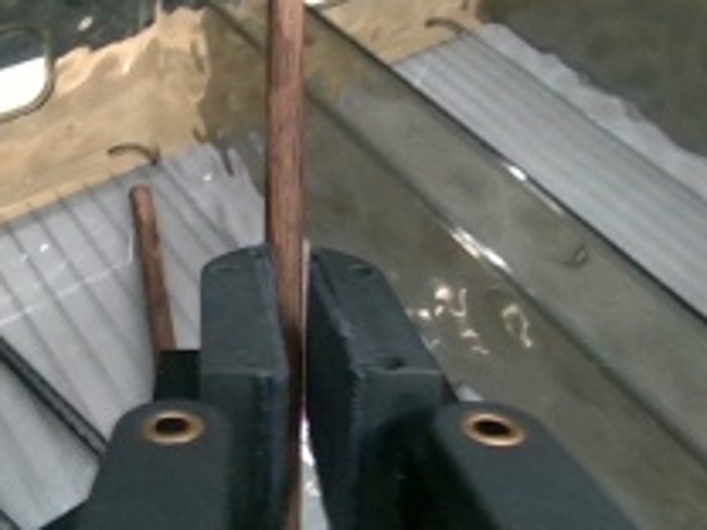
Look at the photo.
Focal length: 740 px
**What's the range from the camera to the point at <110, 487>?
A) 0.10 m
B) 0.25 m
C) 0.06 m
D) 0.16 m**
C

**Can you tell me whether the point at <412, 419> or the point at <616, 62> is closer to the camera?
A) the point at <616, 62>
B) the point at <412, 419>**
B

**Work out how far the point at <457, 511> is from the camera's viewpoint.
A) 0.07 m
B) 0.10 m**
A

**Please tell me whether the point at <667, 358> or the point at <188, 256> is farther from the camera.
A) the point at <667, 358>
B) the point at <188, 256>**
B

